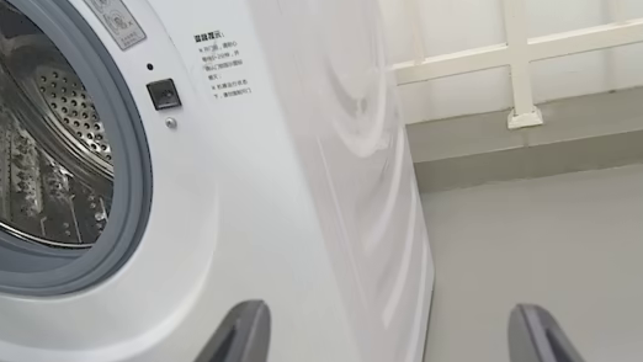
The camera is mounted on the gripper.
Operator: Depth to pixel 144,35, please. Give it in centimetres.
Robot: ~45.2 centimetres
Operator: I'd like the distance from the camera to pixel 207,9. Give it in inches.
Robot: ~16.4 inches
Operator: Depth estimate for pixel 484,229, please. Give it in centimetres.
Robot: ~104.9 centimetres
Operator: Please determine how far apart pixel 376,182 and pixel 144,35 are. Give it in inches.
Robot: ~11.4 inches
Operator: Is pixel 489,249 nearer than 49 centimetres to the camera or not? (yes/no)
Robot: no
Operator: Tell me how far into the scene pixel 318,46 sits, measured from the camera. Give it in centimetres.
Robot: ~52.3 centimetres
